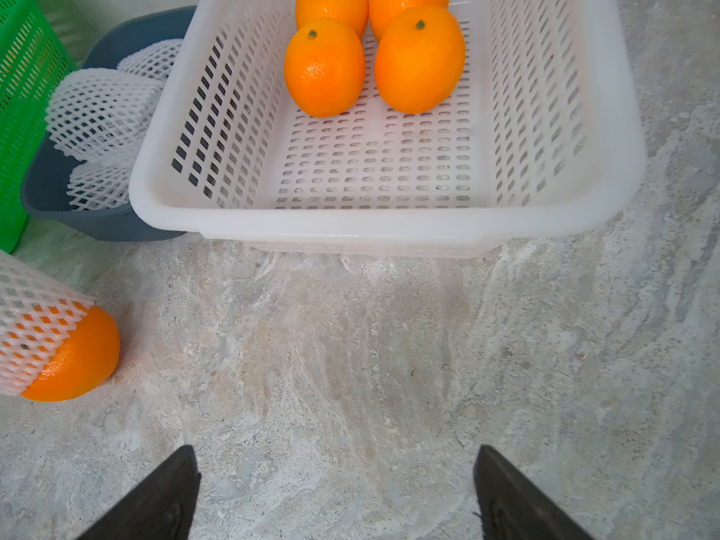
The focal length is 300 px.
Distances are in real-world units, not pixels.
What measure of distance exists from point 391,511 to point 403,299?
5.23 inches

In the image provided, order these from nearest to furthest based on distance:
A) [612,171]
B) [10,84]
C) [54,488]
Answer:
[612,171] < [54,488] < [10,84]

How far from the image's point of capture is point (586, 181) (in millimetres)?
152

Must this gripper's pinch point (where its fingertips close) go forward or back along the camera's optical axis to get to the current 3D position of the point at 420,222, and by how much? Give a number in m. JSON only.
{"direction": "forward", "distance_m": 0.056}

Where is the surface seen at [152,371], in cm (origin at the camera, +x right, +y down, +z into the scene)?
(-18.2, 8.3, 24.5)

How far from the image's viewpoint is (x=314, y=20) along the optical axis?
0.278 meters

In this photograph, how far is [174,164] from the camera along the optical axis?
202 mm

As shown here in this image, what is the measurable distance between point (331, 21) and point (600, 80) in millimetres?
218

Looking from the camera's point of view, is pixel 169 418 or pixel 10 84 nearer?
pixel 169 418

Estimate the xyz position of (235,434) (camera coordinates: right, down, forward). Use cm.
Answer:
(-9.5, 11.8, 21.7)

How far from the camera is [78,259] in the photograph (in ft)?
0.996

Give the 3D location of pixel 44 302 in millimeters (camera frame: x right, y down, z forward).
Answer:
(-236, 22, 204)

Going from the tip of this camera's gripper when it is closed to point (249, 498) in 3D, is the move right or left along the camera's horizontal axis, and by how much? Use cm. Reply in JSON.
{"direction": "left", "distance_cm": 7.0}

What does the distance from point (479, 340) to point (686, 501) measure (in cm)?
12.7

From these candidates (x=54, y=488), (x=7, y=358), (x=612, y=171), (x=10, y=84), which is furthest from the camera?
(x=10, y=84)

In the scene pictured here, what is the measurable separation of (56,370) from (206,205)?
16.5 cm

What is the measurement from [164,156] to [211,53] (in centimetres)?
9.9

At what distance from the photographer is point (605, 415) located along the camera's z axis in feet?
0.653

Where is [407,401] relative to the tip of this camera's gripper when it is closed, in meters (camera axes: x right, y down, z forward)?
(0.041, 0.031, 0.121)

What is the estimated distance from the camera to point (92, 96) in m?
0.257

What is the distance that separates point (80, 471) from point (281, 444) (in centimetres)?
17.6

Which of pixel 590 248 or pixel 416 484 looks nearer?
pixel 416 484

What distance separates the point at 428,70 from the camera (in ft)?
0.851

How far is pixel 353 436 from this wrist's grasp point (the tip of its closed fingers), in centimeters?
12.8

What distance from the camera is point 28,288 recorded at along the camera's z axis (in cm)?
19.8

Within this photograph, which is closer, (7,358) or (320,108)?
(7,358)

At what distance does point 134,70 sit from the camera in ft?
1.071
